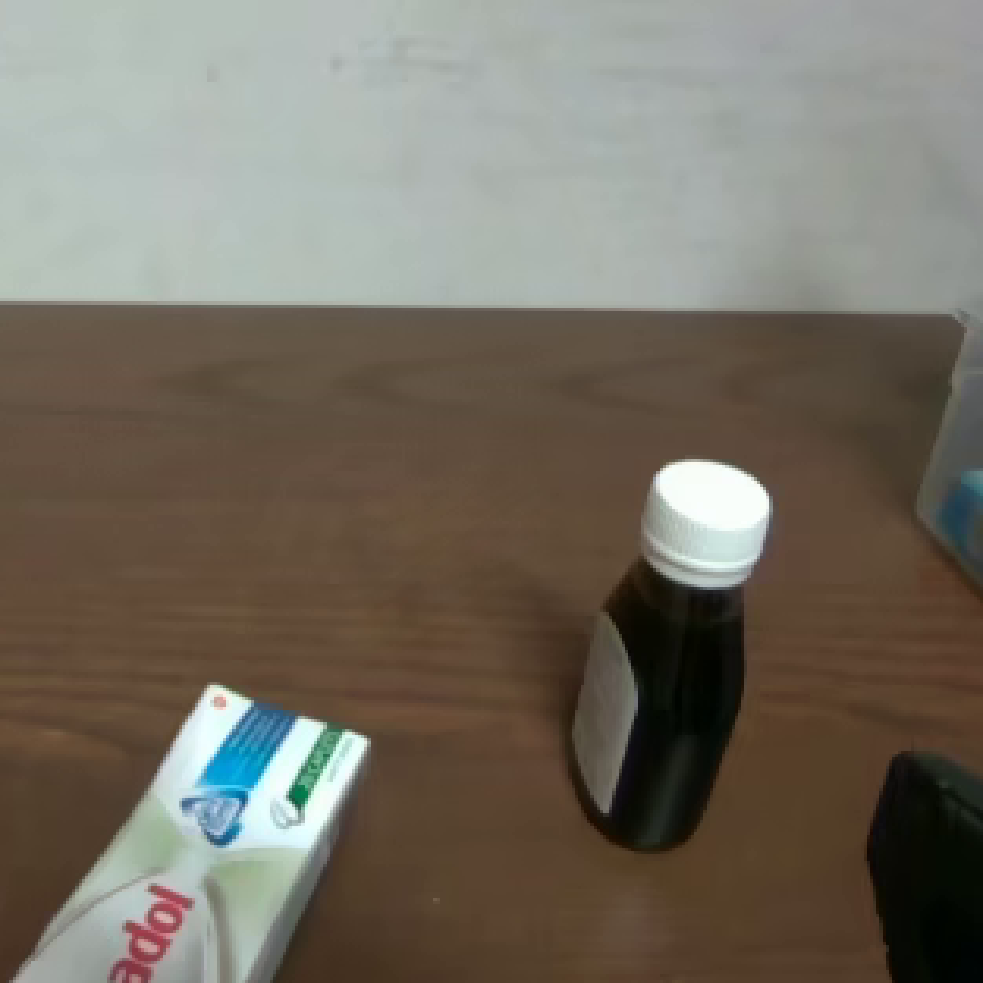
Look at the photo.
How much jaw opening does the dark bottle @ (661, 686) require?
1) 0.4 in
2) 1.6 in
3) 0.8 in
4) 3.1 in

2) 1.6 in

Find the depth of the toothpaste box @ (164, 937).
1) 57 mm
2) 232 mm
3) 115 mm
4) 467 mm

2) 232 mm

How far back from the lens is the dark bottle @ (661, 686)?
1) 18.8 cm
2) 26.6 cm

2) 26.6 cm

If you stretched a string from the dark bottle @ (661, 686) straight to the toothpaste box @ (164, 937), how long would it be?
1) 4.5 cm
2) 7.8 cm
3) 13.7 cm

3) 13.7 cm

